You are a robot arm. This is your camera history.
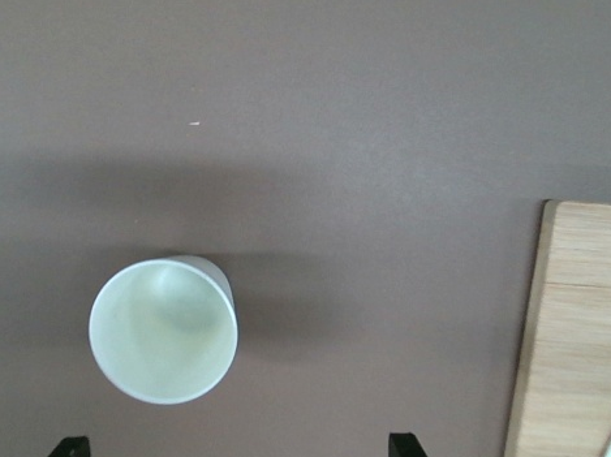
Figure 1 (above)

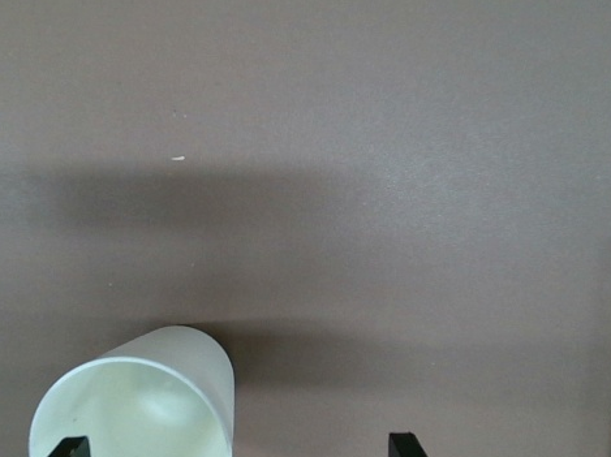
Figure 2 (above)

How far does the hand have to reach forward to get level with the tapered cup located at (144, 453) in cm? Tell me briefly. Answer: About 6.7 cm, forward only.
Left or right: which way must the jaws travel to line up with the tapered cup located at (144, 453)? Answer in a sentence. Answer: For the tapered cup located at (144, 453), it's left.
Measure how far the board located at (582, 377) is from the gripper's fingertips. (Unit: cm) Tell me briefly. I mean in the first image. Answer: My estimate: 27.0 cm.
